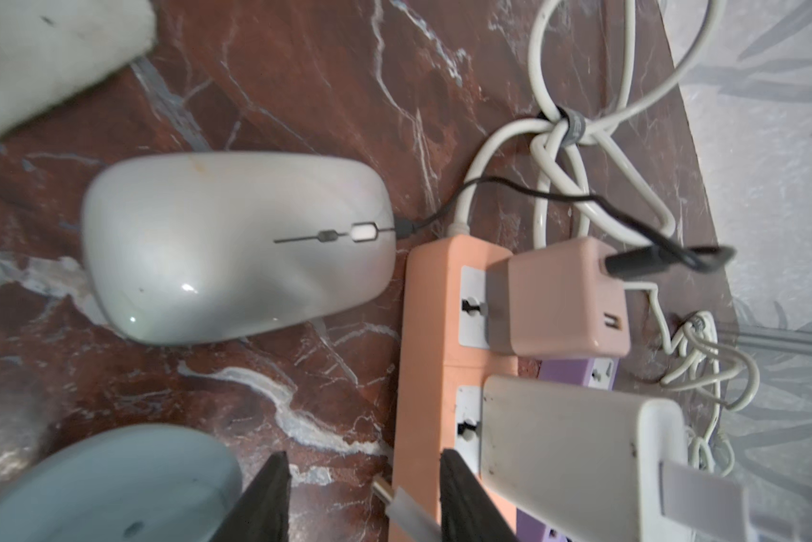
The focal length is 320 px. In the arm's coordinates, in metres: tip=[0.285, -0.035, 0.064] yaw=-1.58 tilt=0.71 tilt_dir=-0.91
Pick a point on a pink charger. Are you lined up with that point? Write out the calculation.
Pink charger: pixel (558, 297)
Going straight down, the gripper lands at: (295, 403)
Error right in the picture ≈ 0.076 m
Error up in the picture ≈ 0.045 m
Picture right, in the arm's axes = (cos(yaw), sin(yaw)) = (cos(-1.58), sin(-1.58)) = (-0.009, -1.000)
Picture up, in the arm's axes = (-sin(yaw), cos(yaw)) = (1.000, -0.009)
Move = error right × picture right + error up × picture up = 0.076 × (-0.009, -1.000) + 0.045 × (1.000, -0.009) = (0.044, -0.076) m
Goal = tip + move = (0.285, -0.035) + (0.044, -0.076) = (0.329, -0.111) m
Distance to move = √(0.044² + (-0.076)²) = 0.088 m
Lined up (within 0.02 m)? 0.088 ≥ 0.02, so no
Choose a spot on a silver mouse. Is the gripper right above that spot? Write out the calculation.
Silver mouse: pixel (230, 253)
Going straight down, the gripper lands at: (295, 403)
Error right in the picture ≈ -0.031 m
Error up in the picture ≈ 0.060 m
Picture right, in the arm's axes = (cos(yaw), sin(yaw)) = (cos(-1.58), sin(-1.58)) = (-0.009, -1.000)
Picture up, in the arm's axes = (-sin(yaw), cos(yaw)) = (1.000, -0.009)
Move = error right × picture right + error up × picture up = -0.031 × (-0.009, -1.000) + 0.060 × (1.000, -0.009) = (0.060, 0.030) m
Goal = tip + move = (0.285, -0.035) + (0.060, 0.030) = (0.345, -0.005) m
Distance to move = √(0.060² + 0.030²) = 0.067 m
Lined up (within 0.02 m)? 0.067 ≥ 0.02, so no
